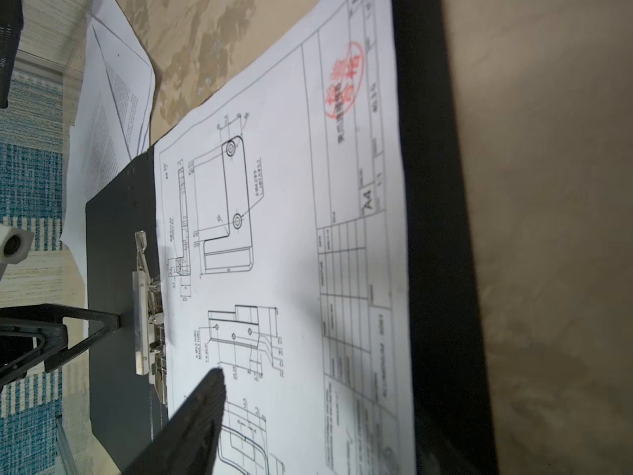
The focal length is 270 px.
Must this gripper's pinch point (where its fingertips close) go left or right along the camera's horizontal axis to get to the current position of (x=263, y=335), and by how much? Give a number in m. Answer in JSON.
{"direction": "left", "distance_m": 0.021}

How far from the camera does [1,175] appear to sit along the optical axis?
50.7 centimetres

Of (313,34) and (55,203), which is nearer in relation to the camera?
(313,34)

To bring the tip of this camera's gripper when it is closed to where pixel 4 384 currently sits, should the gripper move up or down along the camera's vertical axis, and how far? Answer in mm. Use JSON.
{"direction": "down", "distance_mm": 49}

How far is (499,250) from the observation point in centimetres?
8.0

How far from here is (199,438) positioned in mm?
71

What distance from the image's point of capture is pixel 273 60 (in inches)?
5.16

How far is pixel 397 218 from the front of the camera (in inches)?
3.68

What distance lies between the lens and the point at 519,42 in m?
0.08

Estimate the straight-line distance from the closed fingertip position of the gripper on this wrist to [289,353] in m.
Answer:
0.03

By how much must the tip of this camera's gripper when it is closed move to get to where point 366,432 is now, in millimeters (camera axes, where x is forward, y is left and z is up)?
(4, -25, -16)

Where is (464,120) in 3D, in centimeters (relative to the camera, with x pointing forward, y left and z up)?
(8.5, -4.5, 3.4)

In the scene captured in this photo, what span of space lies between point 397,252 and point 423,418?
0.04 metres

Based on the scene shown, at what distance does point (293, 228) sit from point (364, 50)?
7.1cm

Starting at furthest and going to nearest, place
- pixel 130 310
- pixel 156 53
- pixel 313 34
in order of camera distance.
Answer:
pixel 130 310, pixel 156 53, pixel 313 34

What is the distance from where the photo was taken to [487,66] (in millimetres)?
81

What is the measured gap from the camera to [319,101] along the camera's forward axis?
11.3 cm

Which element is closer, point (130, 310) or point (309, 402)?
point (309, 402)

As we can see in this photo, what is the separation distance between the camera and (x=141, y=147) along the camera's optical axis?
0.809 ft

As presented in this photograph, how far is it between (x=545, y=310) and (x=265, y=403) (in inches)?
4.87

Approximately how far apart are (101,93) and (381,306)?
441 millimetres

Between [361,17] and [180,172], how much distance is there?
0.503ft

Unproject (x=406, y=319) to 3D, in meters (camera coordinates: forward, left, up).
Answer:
(0.092, -0.030, -0.026)

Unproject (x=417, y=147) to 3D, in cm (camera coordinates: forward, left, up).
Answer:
(9.3, -3.4, 2.9)

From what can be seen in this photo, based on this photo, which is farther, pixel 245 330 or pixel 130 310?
pixel 130 310

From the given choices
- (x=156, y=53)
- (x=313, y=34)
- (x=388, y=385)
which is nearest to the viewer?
(x=388, y=385)

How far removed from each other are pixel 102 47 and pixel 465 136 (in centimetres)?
46.0
